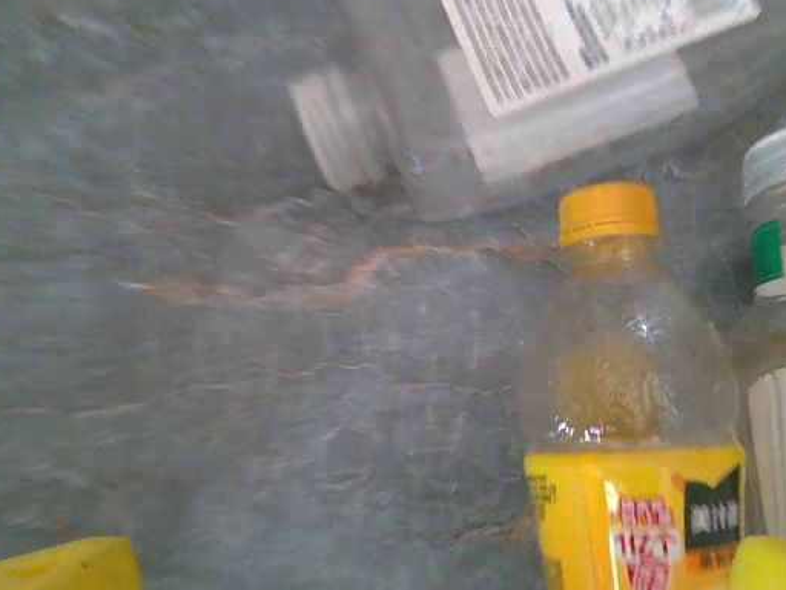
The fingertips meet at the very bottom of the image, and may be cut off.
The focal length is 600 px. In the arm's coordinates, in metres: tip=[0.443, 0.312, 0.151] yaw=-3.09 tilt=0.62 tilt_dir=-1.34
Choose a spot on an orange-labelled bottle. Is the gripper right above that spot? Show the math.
Orange-labelled bottle: pixel (628, 483)
Where the gripper would land: (475, 490)
Gap right in the picture ~ 0.042 m
Gap up in the picture ~ 0.008 m
Picture right, in the arm's axes = (cos(yaw), sin(yaw)) = (cos(-3.09), sin(-3.09)) = (-0.999, -0.052)
Picture up, in the arm's axes = (-sin(yaw), cos(yaw)) = (0.052, -0.999)
Move = gap right * picture right + gap up * picture up = 0.042 * (-0.999, -0.052) + 0.008 * (0.052, -0.999) = (-0.042, -0.010) m
New position = tip + move = (0.443, 0.312) + (-0.042, -0.010) = (0.401, 0.302) m
Length of the move = sqrt((-0.042)**2 + (-0.010)**2) = 0.043 m
Lined up (within 0.02 m)? 0.043 >= 0.02, so no
